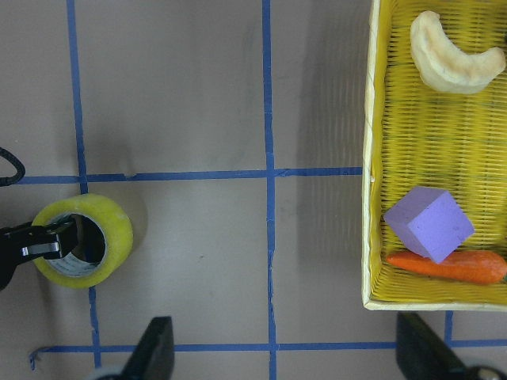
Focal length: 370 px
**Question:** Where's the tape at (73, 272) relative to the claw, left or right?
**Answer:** left

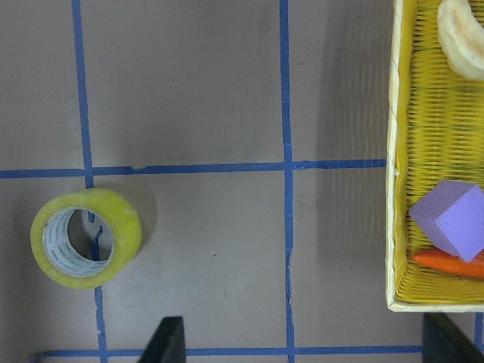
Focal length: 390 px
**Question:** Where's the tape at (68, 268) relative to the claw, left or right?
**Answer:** left

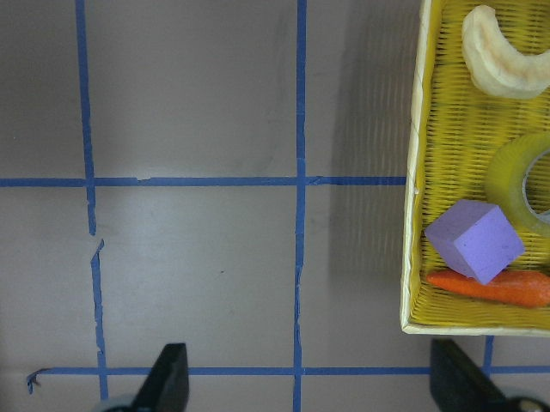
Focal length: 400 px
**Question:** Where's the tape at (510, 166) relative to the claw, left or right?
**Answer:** right

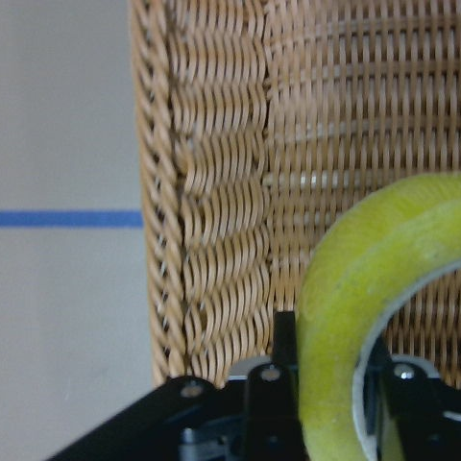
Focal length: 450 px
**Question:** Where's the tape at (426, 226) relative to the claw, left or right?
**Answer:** right

